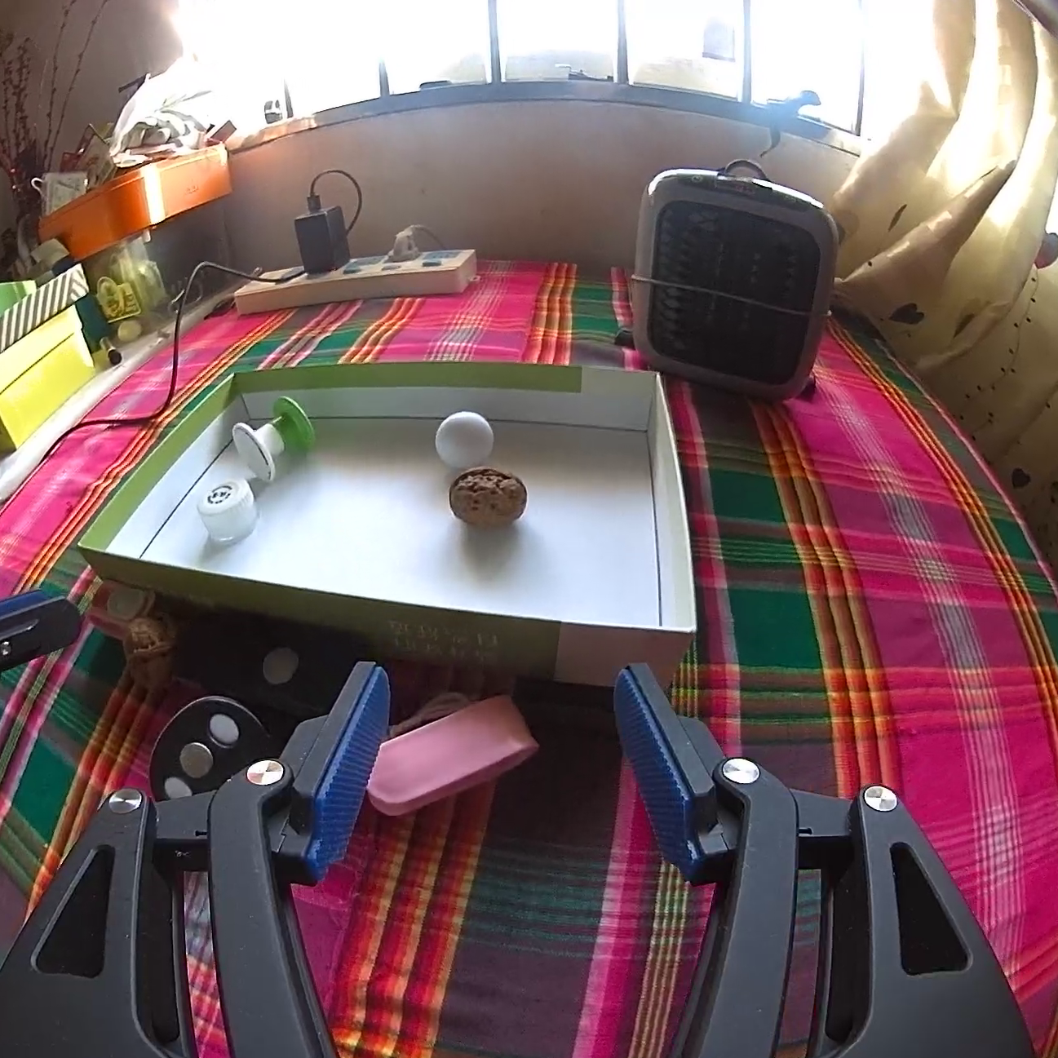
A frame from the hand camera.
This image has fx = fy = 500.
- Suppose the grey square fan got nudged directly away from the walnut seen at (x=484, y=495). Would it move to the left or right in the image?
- right
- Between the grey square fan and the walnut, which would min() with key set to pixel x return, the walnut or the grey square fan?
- the walnut
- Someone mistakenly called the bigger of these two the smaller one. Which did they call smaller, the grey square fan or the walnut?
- the grey square fan
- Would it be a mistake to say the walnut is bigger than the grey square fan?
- yes
